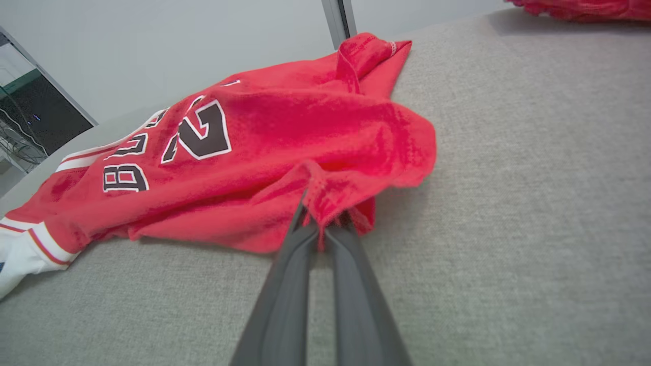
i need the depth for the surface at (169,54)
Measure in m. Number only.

0.721

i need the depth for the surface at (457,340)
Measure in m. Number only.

0.095

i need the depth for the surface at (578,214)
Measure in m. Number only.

0.110

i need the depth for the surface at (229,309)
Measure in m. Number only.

0.131

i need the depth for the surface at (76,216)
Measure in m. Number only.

0.186

